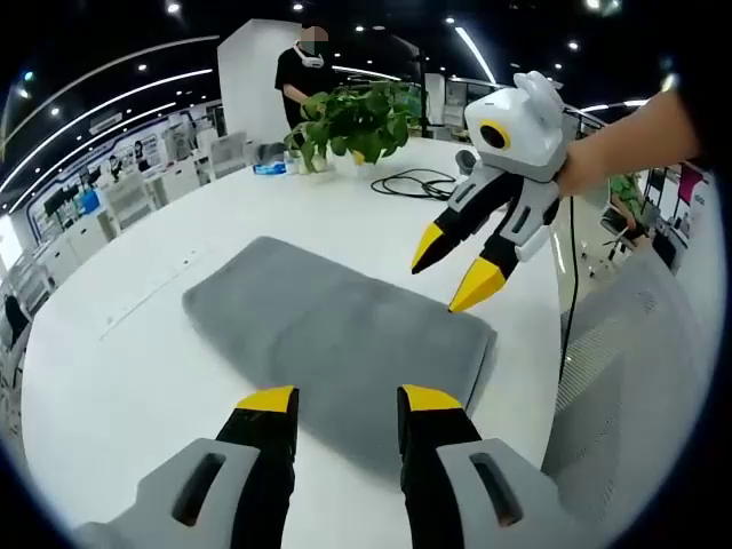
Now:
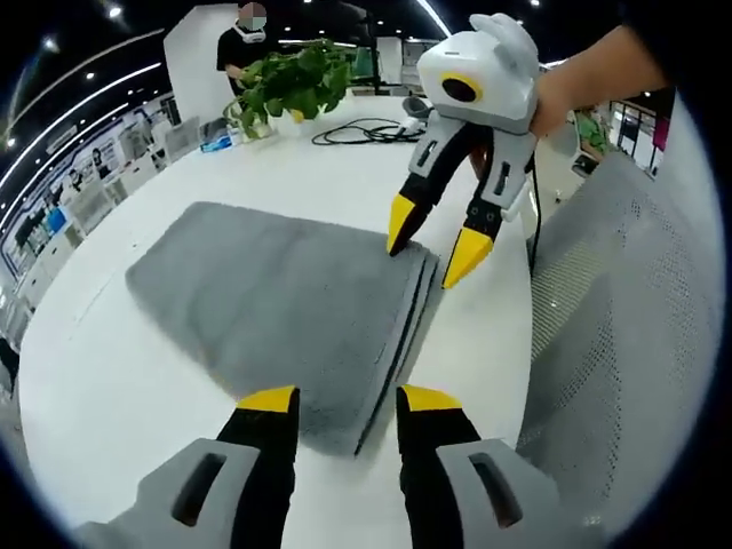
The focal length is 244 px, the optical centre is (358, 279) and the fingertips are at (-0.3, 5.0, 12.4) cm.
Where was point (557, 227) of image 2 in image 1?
[589, 308]
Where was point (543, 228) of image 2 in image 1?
[578, 306]
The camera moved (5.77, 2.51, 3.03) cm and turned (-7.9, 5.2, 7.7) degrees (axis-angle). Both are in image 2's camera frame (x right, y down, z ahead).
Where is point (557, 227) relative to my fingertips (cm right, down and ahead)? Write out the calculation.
Same point in image 1: (589, 308)
Lens distortion: too large to triangulate
Depth by eye ≈ 19.5 cm
Right of the camera ≈ 21.9 cm
Down from the camera ≈ -5.7 cm
Offset = (right, down, depth) − fingertips = (21.9, -5.7, 19.5) − (-0.3, 5.0, 12.4) = (22.2, -10.7, 7.1) cm
Would the fingertips close on that exact spot? no
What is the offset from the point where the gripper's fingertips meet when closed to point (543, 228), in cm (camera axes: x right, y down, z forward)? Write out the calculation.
Same point in image 1: (578, 306)
Lens distortion: too large to triangulate
Depth by eye ≈ 21.8 cm
Right of the camera ≈ 21.7 cm
Down from the camera ≈ -6.0 cm
Offset = (right, down, depth) − fingertips = (21.7, -6.0, 21.8) − (-0.3, 5.0, 12.4) = (22.0, -11.0, 9.4) cm
Would the fingertips close on that exact spot? no
